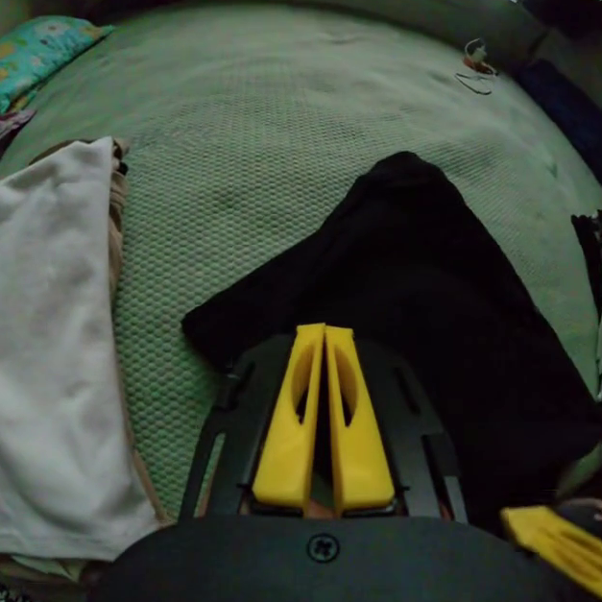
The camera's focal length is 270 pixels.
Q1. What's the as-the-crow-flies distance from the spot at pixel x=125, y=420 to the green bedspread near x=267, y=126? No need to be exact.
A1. 42 centimeters.

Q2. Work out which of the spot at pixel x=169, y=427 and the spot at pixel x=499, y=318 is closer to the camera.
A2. The spot at pixel x=169, y=427.

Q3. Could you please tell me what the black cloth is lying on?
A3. On the green textured cover

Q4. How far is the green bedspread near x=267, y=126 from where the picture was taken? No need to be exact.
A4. 37 centimeters.

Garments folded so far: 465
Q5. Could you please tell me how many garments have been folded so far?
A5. 465 garments

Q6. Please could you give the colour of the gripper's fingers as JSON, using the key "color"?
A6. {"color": "yellow"}

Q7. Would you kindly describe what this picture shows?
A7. A gripper with yellow fingers is held over a black cloth on a green textured cover, with a stack of pale folded fabric to the left and a few other items around the edges.

